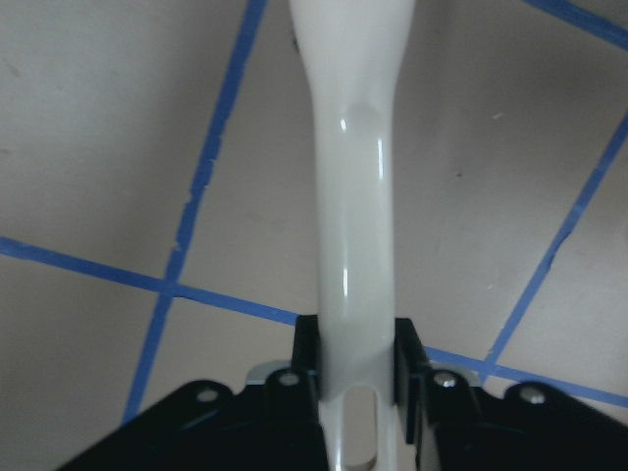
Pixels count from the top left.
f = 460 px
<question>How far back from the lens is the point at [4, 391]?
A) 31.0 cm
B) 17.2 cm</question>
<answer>A</answer>
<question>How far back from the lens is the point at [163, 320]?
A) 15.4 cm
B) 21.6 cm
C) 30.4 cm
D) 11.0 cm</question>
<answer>C</answer>
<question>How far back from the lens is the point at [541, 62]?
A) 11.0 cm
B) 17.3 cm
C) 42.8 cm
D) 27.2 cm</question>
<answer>D</answer>
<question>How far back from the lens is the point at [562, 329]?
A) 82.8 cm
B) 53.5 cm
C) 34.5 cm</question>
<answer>C</answer>
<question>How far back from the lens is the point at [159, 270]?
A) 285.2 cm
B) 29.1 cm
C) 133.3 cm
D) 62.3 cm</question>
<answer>B</answer>
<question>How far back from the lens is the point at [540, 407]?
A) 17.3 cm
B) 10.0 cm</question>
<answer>B</answer>
